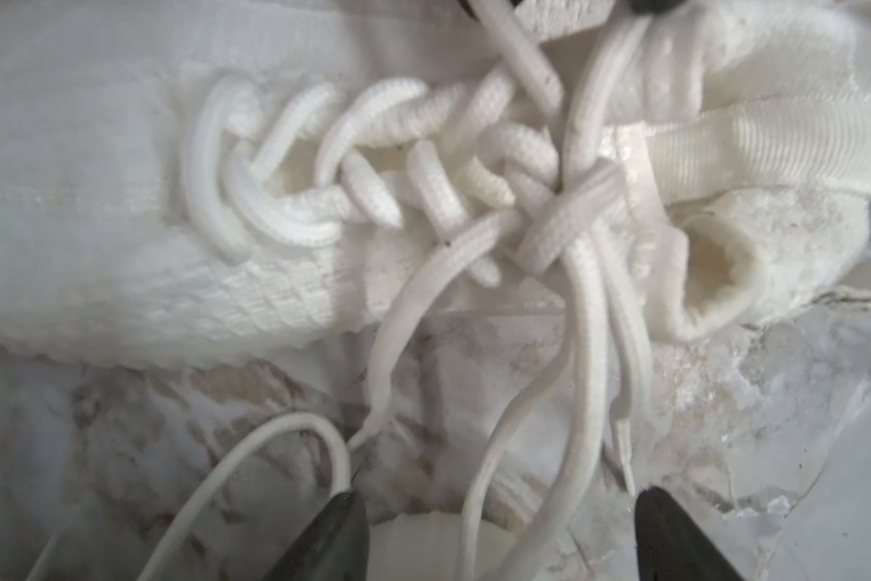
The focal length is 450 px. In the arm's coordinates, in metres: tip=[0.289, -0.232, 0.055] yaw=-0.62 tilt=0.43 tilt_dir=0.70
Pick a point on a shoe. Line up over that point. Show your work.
Shoe: pixel (201, 156)
Spot straight below the gripper: (484, 423)
Error right in the image ≈ -0.053 m
Error up in the image ≈ 0.068 m
Image right, in the arm's axes = (cos(yaw), sin(yaw)) = (cos(-0.62), sin(-0.62)) = (0.814, -0.581)
Image up, in the arm's axes = (-sin(yaw), cos(yaw)) = (0.581, 0.814)
Move = error right × image right + error up × image up = -0.053 × (0.814, -0.581) + 0.068 × (0.581, 0.814) = (-0.004, 0.086) m
Goal = tip + move = (0.289, -0.232) + (-0.004, 0.086) = (0.285, -0.146) m
Length of the move = √((-0.004)² + 0.086²) = 0.086 m
Lined up before moving (within 0.02 m)? 0.086 ≥ 0.02, so no
